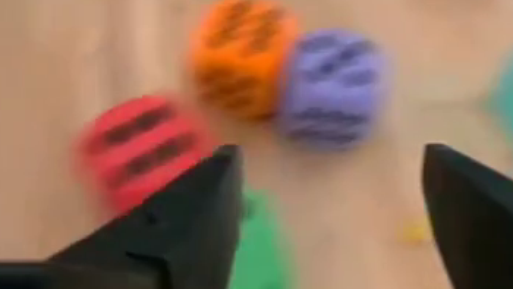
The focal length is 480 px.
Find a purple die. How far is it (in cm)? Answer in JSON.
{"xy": [330, 87], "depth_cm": 38.5}
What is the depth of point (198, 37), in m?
0.401
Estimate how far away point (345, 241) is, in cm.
38.8
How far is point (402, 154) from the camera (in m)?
0.449
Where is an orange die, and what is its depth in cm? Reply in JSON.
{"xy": [241, 50], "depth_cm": 39.7}
